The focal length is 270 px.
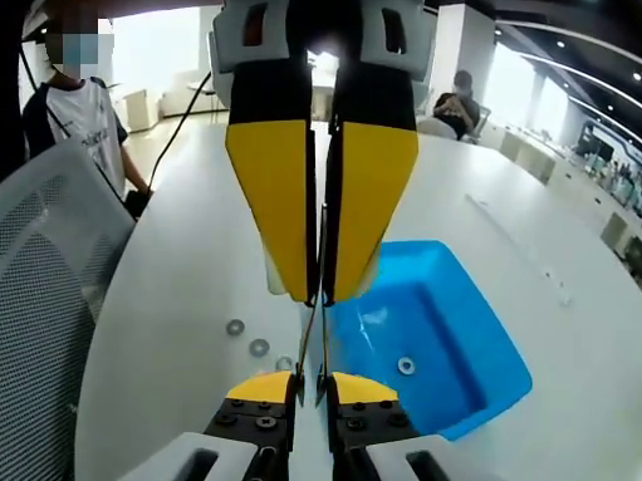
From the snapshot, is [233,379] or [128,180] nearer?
[233,379]

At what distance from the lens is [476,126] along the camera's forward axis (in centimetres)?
189.8

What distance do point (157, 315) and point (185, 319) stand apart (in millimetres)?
29

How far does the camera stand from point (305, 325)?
0.216 m

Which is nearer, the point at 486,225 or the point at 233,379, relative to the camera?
the point at 233,379

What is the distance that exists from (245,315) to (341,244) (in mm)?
178

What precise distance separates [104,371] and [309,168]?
22.8cm

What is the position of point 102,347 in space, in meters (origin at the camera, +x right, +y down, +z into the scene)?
(-0.192, 0.091, 0.160)

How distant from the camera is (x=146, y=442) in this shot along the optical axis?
0.112 m

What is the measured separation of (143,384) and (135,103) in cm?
412.5

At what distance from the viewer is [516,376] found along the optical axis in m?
0.138

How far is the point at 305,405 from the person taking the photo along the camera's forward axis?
0.160 m

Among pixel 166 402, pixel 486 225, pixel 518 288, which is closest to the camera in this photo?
pixel 166 402

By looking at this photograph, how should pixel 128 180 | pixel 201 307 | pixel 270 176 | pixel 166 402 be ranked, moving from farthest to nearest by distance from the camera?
pixel 128 180, pixel 201 307, pixel 166 402, pixel 270 176

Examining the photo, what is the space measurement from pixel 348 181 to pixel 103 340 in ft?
0.806

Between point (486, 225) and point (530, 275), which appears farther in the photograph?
point (486, 225)

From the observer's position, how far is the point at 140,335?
0.179m

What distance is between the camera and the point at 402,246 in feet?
0.770

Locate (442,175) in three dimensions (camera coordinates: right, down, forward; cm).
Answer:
(27.4, -14.9, 54.3)

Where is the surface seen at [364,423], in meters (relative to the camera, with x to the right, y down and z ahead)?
(0.014, 0.055, 0.065)

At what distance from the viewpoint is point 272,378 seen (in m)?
0.091

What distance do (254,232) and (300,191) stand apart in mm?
256

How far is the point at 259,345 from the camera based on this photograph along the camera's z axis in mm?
195
